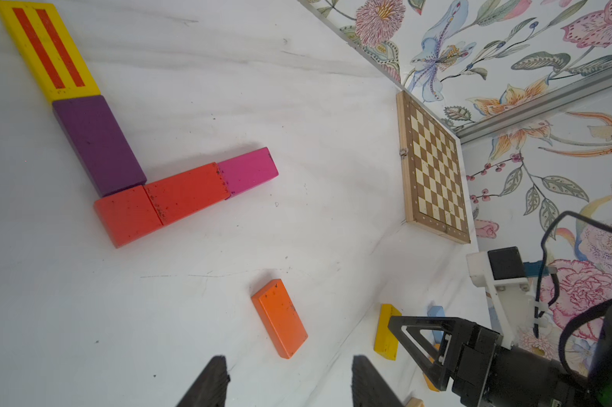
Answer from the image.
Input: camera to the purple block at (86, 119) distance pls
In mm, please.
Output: 166 millimetres
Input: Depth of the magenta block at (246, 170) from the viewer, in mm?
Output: 234 millimetres
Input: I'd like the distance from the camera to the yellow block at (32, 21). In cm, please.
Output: 15.7 centimetres
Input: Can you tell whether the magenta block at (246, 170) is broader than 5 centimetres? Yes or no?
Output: No
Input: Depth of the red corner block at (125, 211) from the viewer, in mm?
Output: 169 millimetres
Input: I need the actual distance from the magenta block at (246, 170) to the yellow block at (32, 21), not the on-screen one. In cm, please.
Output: 15.6 centimetres
